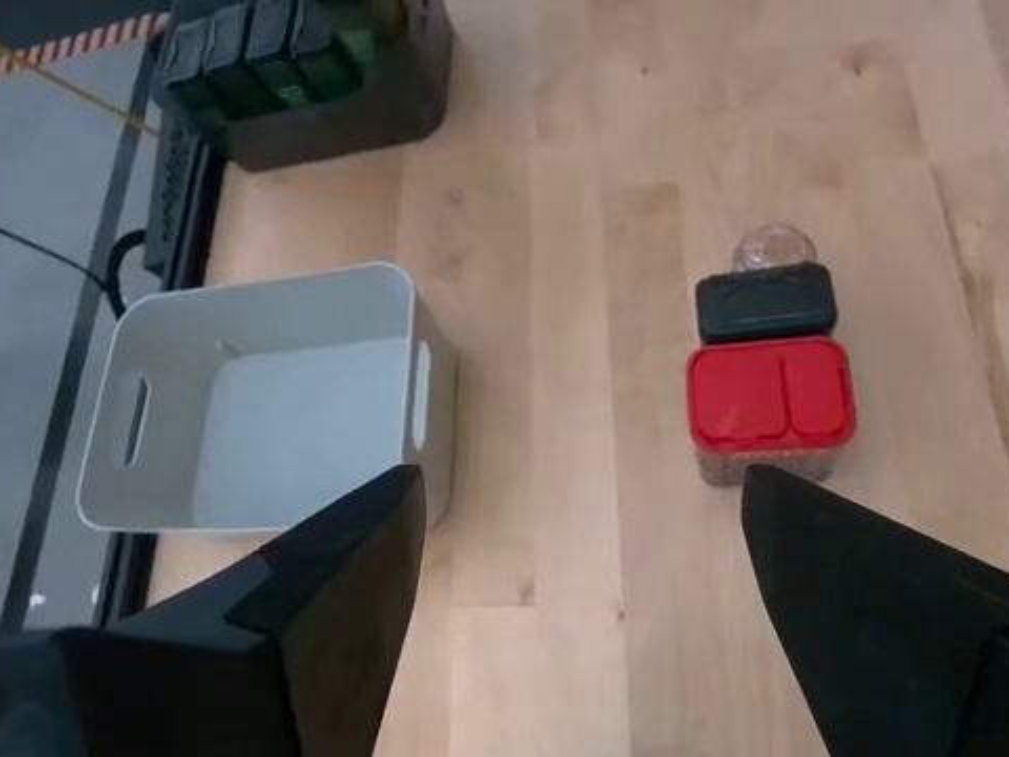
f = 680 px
<question>On a centred gripper, which side is a bumper pad against the red lid least needed, left or right? Format: JSON</question>
<answer>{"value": "left"}</answer>
<question>Which way should the camera pan to bring the red lid to the centre of the view, left or right? Format: JSON</question>
<answer>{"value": "right"}</answer>
